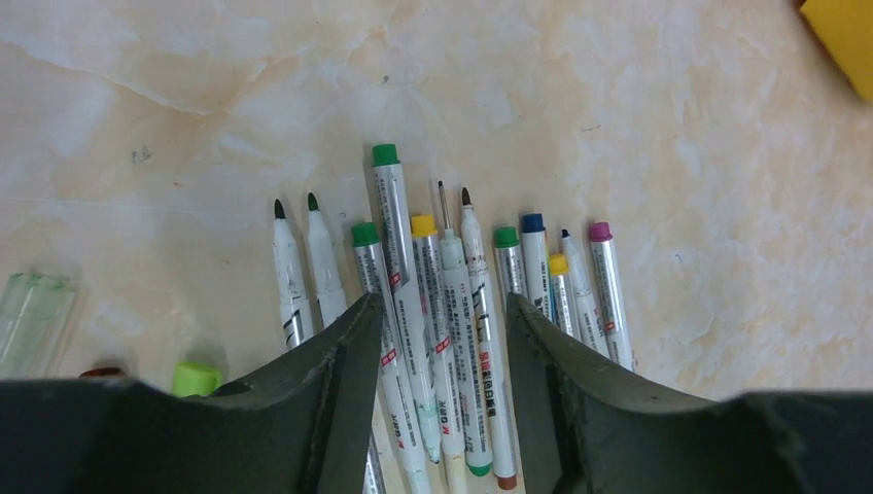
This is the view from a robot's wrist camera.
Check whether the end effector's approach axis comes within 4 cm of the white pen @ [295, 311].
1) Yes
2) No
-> 2
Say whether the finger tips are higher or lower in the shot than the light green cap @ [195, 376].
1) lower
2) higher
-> 2
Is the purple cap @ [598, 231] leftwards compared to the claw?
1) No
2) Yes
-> 1
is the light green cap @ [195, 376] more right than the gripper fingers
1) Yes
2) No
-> 2
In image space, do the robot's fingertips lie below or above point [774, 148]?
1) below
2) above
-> 1
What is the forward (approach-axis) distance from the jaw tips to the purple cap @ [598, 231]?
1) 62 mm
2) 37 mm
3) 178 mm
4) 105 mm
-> 1
